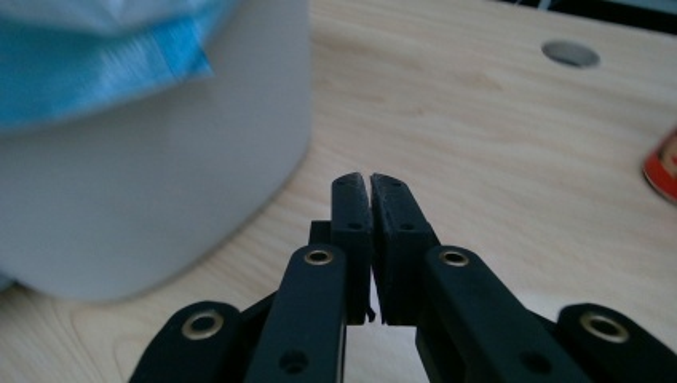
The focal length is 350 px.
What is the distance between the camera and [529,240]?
190mm

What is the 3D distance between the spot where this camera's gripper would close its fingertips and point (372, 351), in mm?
77

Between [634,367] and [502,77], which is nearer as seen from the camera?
[634,367]

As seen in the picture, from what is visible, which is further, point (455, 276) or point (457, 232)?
point (457, 232)

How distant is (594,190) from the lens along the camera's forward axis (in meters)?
0.212

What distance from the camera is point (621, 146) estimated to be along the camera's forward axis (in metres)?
0.238

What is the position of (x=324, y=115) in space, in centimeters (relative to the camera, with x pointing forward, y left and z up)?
(25.8, 1.0, 5.6)

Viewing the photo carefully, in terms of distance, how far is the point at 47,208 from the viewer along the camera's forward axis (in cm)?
11.9

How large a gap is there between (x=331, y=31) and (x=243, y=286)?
270 mm

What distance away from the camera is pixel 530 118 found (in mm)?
256

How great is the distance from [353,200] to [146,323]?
0.130 metres

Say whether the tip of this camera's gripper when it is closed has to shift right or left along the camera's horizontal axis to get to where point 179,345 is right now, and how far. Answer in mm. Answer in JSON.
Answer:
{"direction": "left", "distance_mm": 34}

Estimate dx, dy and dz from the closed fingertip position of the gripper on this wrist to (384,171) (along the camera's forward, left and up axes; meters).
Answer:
(0.110, -0.021, 0.019)

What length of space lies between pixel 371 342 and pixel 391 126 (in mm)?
150

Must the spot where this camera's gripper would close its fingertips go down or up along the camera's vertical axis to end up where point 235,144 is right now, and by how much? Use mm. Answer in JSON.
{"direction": "up", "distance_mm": 29}

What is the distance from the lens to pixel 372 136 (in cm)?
24.3

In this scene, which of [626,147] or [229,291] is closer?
[229,291]

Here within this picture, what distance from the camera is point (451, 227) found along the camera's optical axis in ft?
0.639

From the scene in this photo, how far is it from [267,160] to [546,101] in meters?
0.223

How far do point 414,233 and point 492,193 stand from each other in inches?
6.04

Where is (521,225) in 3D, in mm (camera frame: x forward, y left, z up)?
(196, -104, -20)

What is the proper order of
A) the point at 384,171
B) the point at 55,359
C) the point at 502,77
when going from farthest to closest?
the point at 502,77 → the point at 384,171 → the point at 55,359

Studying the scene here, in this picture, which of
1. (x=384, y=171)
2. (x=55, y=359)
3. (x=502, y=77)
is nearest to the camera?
(x=55, y=359)

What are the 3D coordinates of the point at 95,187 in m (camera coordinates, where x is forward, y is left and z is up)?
(0.124, 0.087, 0.001)

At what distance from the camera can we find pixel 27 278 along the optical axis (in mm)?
142

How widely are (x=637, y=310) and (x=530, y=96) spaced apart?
0.563ft

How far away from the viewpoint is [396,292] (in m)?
0.079
